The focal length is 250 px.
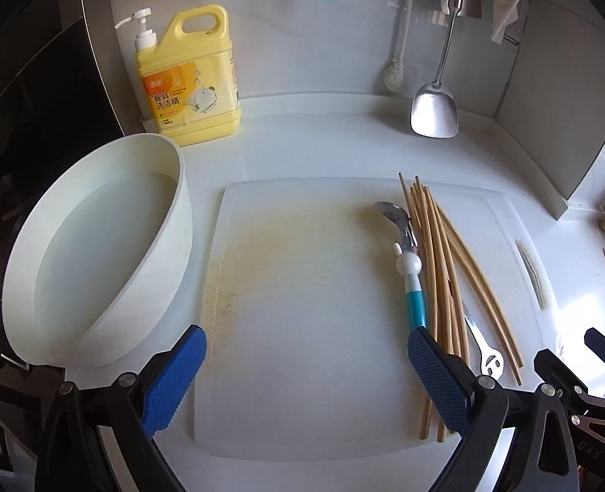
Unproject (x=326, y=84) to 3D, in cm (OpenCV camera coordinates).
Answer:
(3.9, -28.1, 37.3)

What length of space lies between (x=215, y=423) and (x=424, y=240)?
22.8 cm

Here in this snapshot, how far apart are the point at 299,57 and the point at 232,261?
0.345m

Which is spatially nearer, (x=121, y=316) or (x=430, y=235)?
(x=121, y=316)

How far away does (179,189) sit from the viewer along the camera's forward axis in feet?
0.591

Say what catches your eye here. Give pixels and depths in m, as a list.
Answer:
- counter (316, 138): 0.351 m

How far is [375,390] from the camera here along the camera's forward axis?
15.6 centimetres

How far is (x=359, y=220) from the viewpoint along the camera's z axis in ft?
0.801

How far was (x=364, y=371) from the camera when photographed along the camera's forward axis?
0.165 m

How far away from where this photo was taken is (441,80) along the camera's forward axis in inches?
13.73

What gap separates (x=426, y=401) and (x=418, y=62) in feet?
1.604

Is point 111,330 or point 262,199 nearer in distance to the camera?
point 111,330

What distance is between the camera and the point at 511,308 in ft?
0.603

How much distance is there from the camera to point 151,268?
151 millimetres

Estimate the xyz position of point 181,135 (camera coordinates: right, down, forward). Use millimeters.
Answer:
(-189, -173, 334)

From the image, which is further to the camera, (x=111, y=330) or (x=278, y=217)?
(x=278, y=217)

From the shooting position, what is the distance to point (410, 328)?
173 mm

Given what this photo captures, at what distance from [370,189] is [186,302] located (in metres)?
0.224
